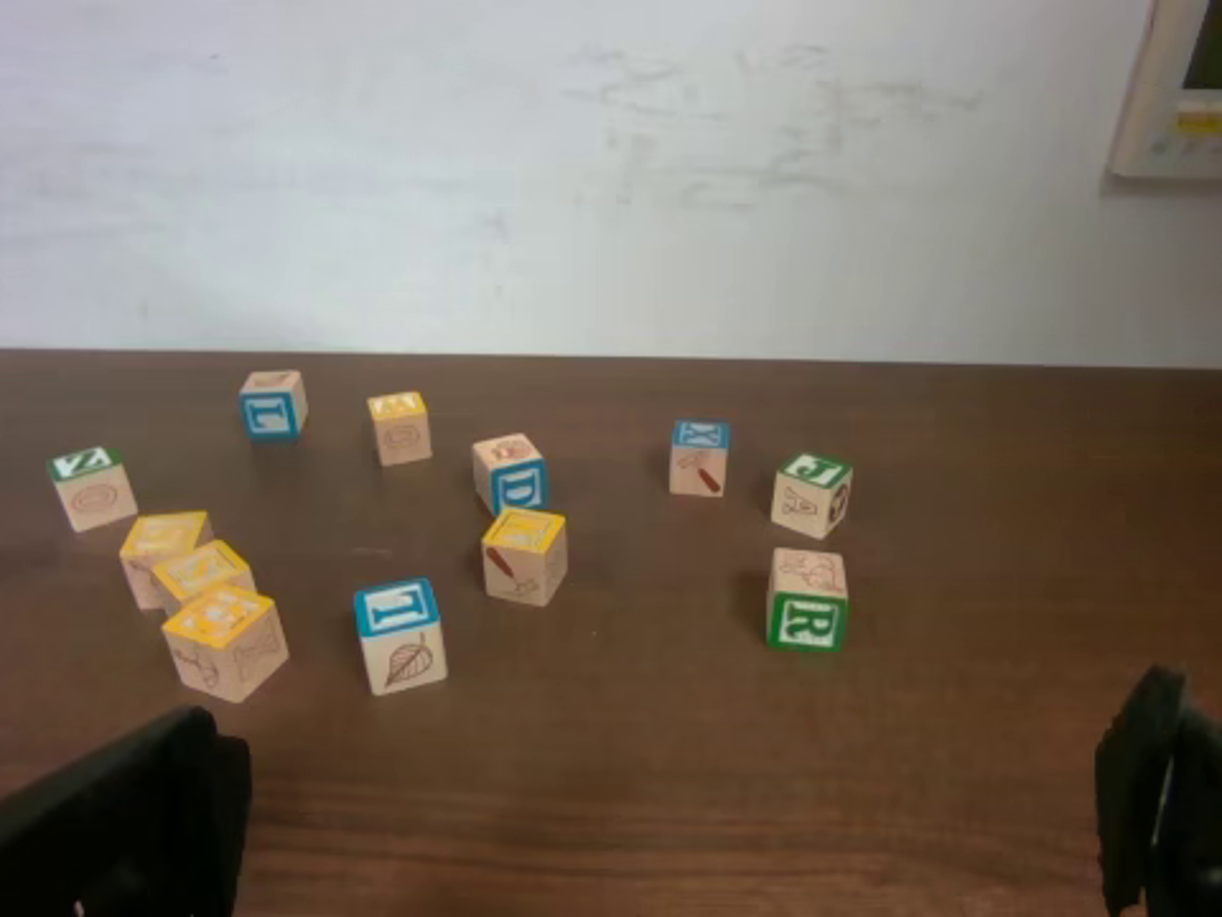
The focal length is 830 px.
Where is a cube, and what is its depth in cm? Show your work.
Pixel: (395, 610)
Opposite edges: (390, 583), (412, 686)
Size in the image = sqrt((412 - 390)**2 + (686 - 583)**2) = 105 px
Real size ~ 4.1 cm
Depth = focal length * real size / size in the image = 830 * 4.1 / 105 = 32.4 cm
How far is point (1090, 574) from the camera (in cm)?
40.5
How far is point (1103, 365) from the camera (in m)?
0.637
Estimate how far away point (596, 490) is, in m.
0.465
